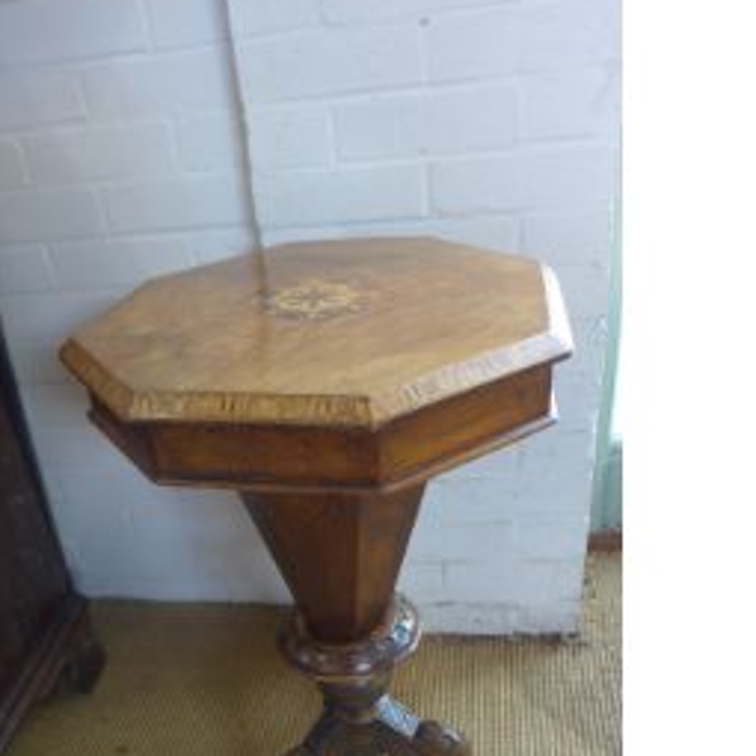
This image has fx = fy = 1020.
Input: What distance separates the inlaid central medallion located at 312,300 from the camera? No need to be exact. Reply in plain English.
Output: Along the camera's viewing axis, the inlaid central medallion located at 312,300 is 866 mm out.
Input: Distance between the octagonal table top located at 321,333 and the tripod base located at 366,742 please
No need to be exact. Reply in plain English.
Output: The octagonal table top located at 321,333 and the tripod base located at 366,742 sit about 457 mm from each other.
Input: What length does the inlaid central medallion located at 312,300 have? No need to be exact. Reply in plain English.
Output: Judging from the image, the inlaid central medallion located at 312,300 is about 78 mm long.
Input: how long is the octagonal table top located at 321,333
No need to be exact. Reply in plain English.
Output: The span of the octagonal table top located at 321,333 along its longest direction is 395 mm.
